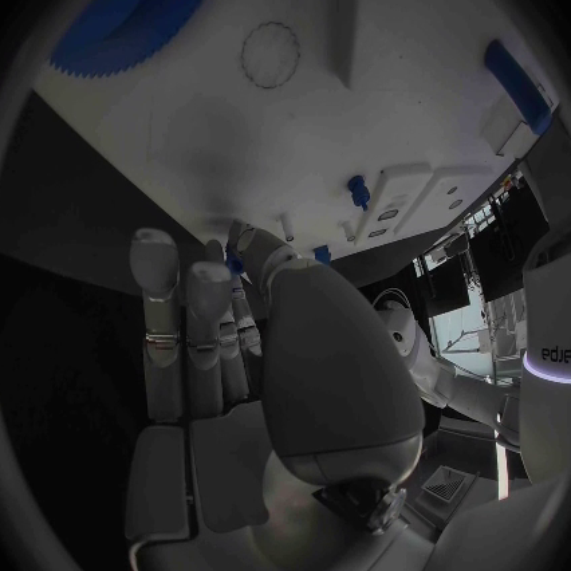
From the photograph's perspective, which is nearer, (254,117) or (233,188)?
(254,117)

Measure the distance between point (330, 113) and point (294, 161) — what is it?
33 mm

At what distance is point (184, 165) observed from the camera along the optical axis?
79 mm

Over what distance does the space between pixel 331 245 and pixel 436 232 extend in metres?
0.262

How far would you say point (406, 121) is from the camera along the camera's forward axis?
80 millimetres

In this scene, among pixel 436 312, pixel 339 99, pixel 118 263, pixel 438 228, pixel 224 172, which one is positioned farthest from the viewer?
pixel 436 312

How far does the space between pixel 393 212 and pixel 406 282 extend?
4.843 ft

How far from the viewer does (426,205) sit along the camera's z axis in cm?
16.5

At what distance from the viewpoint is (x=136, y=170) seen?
0.068 meters

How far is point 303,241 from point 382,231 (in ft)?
0.334

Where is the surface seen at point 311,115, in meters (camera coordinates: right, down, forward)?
(0.014, -0.068, 0.076)

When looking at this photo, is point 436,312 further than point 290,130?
Yes

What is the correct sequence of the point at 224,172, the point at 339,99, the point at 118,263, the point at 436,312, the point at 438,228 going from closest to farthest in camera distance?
the point at 339,99 → the point at 224,172 → the point at 118,263 → the point at 438,228 → the point at 436,312

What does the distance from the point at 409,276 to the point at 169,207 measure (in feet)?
5.479

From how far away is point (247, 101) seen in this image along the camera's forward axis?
6.2 cm

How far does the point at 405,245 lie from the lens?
0.325 metres

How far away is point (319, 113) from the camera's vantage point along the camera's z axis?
75mm

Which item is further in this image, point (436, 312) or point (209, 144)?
point (436, 312)

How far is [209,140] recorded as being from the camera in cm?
7.3

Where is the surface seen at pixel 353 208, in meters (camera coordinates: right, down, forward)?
(0.065, -0.060, 0.162)

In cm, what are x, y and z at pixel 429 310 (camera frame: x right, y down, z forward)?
(123.4, 16.0, 125.7)

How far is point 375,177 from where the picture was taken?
12.7 cm

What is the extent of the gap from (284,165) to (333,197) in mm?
57
